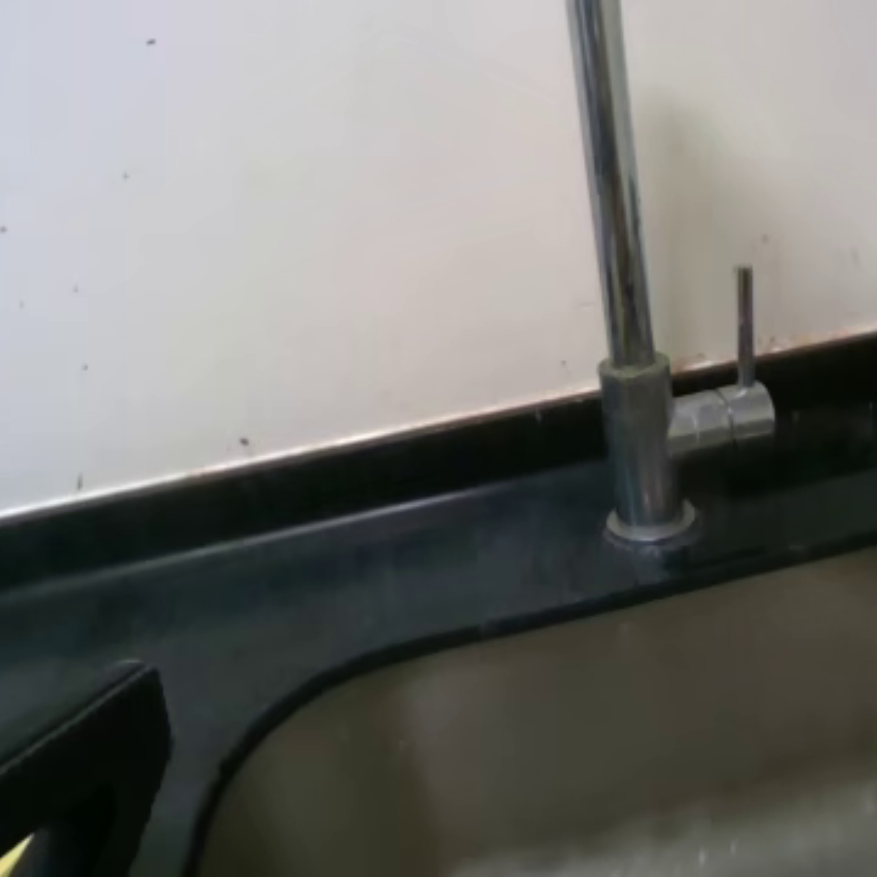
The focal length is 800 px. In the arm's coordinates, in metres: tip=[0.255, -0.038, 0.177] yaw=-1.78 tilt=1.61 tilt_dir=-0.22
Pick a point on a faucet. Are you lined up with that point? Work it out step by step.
Faucet: at (661, 427)
Where the gripper would land, going straight down: below the image
Offset right in the image: about 0.030 m
Offset up in the image: about 0.313 m
Image right, in the arm's axes = (cos(yaw), sin(yaw)) = (cos(-1.78), sin(-1.78)) = (-0.208, -0.978)
Image up, in the arm's axes = (-sin(yaw), cos(yaw)) = (0.978, -0.208)
Move = offset right * image right + offset up * image up = 0.030 * (-0.208, -0.978) + 0.313 * (0.978, -0.208) = (0.300, -0.094) m
New position = tip + move = (0.255, -0.038) + (0.300, -0.094) = (0.555, -0.132) m
Length of the move = sqrt(0.300^2 + (-0.094)^2) = 0.314 m
Lined up (within 0.02 m)? 0.314 >= 0.02, so no
